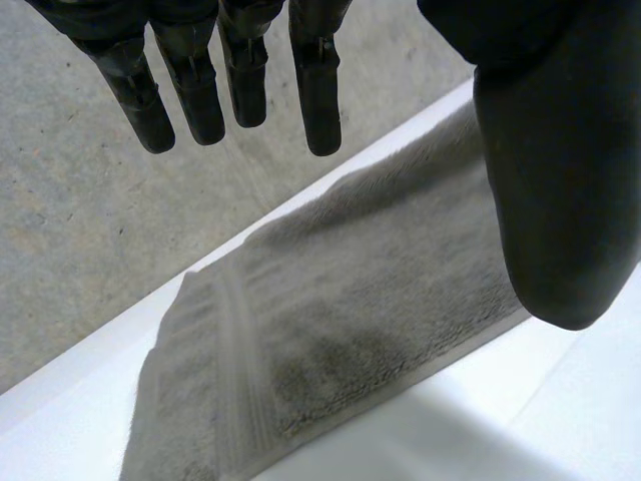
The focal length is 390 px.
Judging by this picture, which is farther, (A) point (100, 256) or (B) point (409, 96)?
(B) point (409, 96)

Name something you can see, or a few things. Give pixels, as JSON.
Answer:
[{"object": "towel", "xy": [331, 321]}]

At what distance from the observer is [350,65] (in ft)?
2.34

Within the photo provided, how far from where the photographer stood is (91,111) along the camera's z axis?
0.53m

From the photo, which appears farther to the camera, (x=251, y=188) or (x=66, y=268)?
(x=251, y=188)

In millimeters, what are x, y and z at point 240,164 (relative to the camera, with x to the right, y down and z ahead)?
(-131, -128, 639)

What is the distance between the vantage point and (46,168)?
51.4 centimetres

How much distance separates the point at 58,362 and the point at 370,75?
684 millimetres

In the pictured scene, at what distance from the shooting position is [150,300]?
56.6cm

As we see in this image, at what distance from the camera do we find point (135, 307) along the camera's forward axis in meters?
0.56

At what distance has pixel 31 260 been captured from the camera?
0.52 m

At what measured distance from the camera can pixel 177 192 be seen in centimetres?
59.6

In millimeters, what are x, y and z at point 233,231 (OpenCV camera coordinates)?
(-143, -19, 644)

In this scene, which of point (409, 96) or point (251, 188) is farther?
point (409, 96)

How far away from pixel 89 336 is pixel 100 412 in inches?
9.57

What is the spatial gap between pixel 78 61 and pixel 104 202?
0.19m

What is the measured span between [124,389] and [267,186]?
38.9 centimetres

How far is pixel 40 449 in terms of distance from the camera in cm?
34.1
